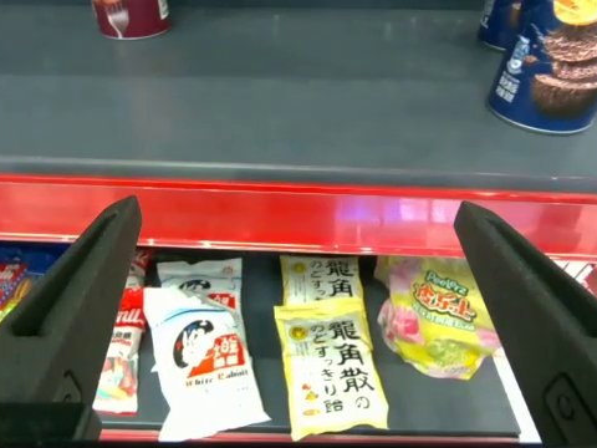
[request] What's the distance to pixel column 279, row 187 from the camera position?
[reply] 19 centimeters.
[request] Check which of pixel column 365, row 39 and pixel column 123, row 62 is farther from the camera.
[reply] Pixel column 365, row 39.
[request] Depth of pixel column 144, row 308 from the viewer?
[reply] 46 centimeters.
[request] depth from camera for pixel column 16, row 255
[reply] 53 centimeters.
